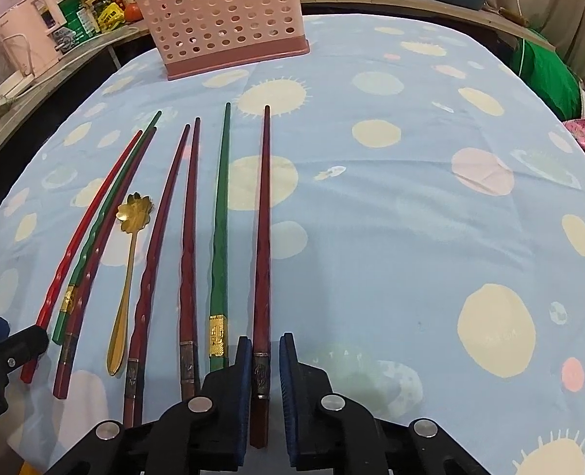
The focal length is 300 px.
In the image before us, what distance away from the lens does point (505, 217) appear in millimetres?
147

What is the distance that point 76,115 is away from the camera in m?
0.347

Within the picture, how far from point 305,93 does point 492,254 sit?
0.196 m

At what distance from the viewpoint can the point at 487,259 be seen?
0.134 meters

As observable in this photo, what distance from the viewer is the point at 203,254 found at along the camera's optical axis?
0.157m

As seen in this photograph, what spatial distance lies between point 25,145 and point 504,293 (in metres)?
0.780

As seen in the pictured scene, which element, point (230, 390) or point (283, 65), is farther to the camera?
point (283, 65)

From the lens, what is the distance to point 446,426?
0.093 meters

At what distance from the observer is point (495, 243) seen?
13.9cm

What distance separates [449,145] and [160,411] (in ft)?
0.774

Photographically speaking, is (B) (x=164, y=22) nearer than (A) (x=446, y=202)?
No

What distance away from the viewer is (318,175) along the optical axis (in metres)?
0.182

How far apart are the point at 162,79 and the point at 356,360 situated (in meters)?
0.402

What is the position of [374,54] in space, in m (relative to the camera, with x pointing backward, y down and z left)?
(-0.294, -0.214, -0.098)

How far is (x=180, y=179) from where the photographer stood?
0.650 ft

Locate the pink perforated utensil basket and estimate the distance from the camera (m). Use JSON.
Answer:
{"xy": [224, 18], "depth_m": 0.270}

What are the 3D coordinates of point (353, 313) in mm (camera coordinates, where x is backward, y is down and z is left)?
(-128, 33, -27)

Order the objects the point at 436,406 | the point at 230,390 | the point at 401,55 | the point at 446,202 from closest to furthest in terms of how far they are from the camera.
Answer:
the point at 230,390 → the point at 436,406 → the point at 446,202 → the point at 401,55
